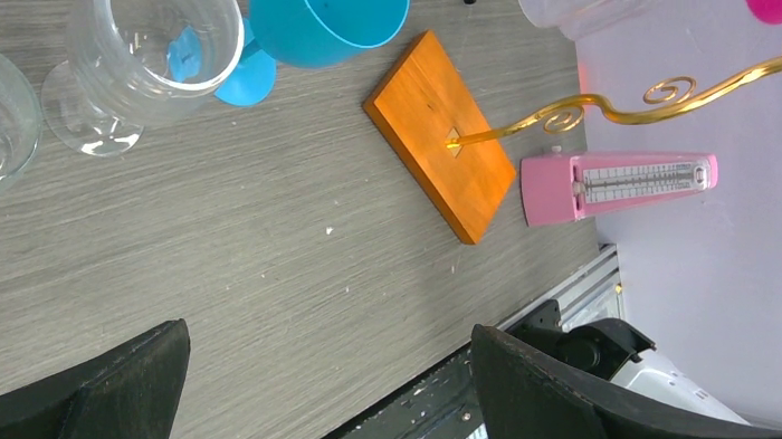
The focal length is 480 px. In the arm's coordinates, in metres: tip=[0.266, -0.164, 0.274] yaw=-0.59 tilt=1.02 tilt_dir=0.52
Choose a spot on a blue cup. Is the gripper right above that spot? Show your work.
Blue cup: pixel (311, 32)
Where the gripper would land: (126, 292)
Gap right in the picture ≈ 0.061 m
Gap up in the picture ≈ 0.148 m
Picture right, in the arm's axes = (cos(yaw), sin(yaw)) = (cos(-0.59), sin(-0.59)) = (0.831, -0.556)
Picture up, in the arm's axes = (-sin(yaw), cos(yaw)) = (0.556, 0.831)
Move = gap right · picture right + gap up · picture up = 0.061 · (0.831, -0.556) + 0.148 · (0.556, 0.831) = (0.133, 0.089) m
Goal = tip + move = (0.266, -0.164) + (0.133, 0.089) = (0.399, -0.075) m
Length of the move = √(0.133² + 0.089²) = 0.160 m
Lined up (within 0.02 m)? 0.160 ≥ 0.02, so no
